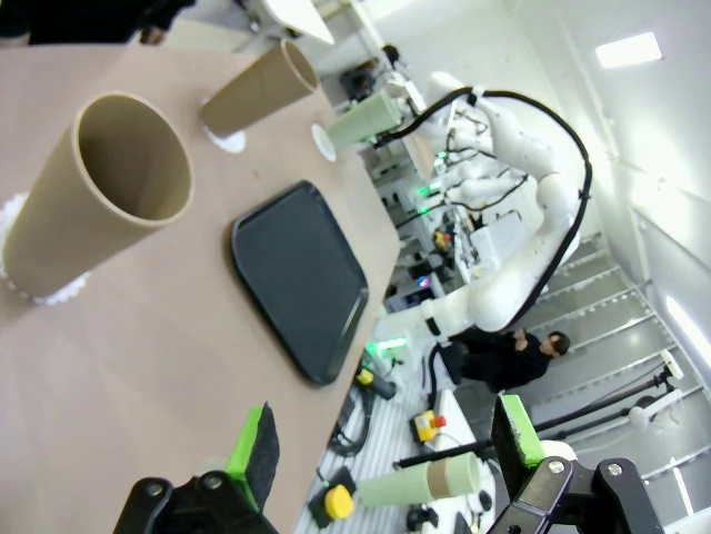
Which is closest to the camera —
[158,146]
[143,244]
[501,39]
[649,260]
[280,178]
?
[158,146]

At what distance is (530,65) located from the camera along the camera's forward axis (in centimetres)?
416.6

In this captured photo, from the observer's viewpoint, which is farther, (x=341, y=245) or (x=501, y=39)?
(x=501, y=39)

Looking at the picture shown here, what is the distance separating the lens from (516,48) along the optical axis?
4.14 meters

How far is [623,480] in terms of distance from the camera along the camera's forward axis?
0.252ft

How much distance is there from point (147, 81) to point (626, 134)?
13.867 ft

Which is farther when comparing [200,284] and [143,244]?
[200,284]

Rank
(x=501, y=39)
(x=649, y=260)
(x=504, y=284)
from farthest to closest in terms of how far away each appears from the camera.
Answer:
(x=501, y=39)
(x=649, y=260)
(x=504, y=284)

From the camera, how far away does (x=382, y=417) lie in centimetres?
101.4

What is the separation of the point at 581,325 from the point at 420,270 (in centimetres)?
259.3

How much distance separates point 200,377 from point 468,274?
2.32m

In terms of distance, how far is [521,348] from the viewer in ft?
10.23

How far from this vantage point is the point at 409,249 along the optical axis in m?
2.79

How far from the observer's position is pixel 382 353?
3.569ft

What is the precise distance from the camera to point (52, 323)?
25.3 cm

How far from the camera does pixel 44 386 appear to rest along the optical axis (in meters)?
0.23

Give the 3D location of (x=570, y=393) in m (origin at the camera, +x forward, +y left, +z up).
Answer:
(3.318, -2.024, -1.116)

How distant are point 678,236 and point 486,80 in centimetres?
288.5

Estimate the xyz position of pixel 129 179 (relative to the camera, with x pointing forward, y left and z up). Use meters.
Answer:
(0.246, 0.155, 0.065)

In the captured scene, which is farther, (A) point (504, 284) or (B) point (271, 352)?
(A) point (504, 284)

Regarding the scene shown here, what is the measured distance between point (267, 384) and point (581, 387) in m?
3.71

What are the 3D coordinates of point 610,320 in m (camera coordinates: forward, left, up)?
(3.782, -2.783, -0.511)

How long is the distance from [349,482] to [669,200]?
382.4 cm
